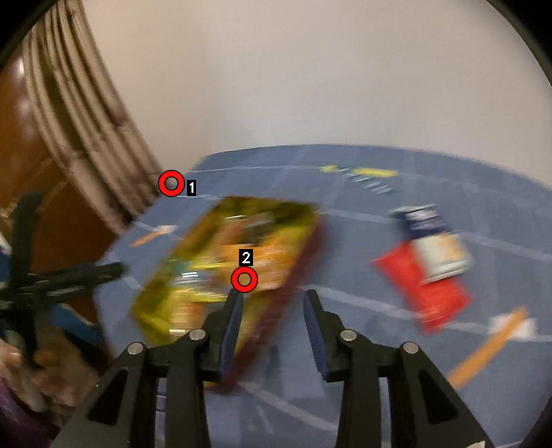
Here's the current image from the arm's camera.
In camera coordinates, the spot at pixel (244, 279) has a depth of 23 cm.
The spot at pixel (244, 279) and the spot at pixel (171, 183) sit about 106 cm from each other.
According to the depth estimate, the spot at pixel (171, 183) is 108 cm from the camera.
